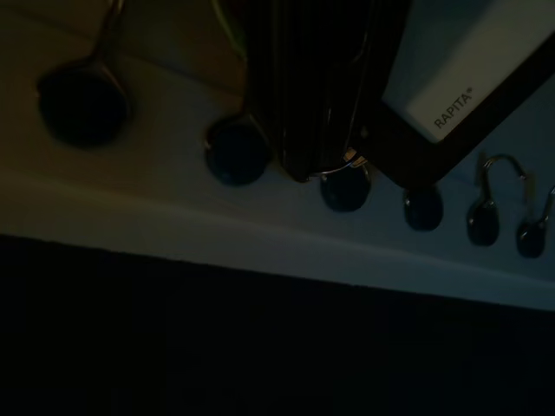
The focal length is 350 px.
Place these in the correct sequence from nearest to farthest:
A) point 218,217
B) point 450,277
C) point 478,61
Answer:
1. point 478,61
2. point 218,217
3. point 450,277

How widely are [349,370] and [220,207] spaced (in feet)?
0.270

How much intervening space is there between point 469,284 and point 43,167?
0.569 ft

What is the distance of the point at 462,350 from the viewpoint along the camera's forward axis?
16.1cm

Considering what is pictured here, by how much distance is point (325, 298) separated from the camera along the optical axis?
0.128 metres

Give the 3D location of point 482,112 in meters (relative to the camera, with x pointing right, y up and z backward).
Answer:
(0.055, 0.028, -0.091)

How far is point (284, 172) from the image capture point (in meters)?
0.117

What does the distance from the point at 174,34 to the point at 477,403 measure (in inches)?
8.03

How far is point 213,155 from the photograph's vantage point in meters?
0.105

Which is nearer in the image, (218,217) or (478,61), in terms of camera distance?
(478,61)

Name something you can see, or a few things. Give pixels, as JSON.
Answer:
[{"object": "thin metal ring", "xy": [330, 171]}]

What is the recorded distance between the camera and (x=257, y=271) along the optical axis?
0.116 m

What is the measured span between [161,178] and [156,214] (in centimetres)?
1.1

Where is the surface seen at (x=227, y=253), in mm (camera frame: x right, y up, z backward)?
(-16, -12, -111)

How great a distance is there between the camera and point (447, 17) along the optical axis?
0.086m

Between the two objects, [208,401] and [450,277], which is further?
[450,277]

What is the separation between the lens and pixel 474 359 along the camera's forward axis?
0.541 feet

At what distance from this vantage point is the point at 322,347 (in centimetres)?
12.9
